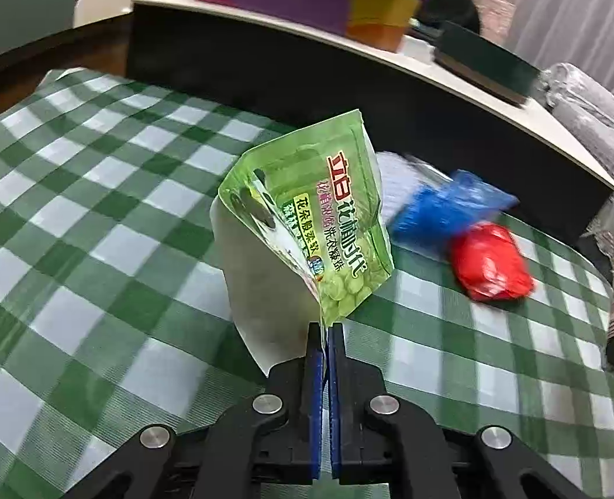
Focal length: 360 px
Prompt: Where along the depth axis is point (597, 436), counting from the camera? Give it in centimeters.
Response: 17.0cm

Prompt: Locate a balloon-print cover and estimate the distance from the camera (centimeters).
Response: Not in this picture

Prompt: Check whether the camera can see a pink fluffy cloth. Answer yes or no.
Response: No

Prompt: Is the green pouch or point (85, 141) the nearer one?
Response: The green pouch

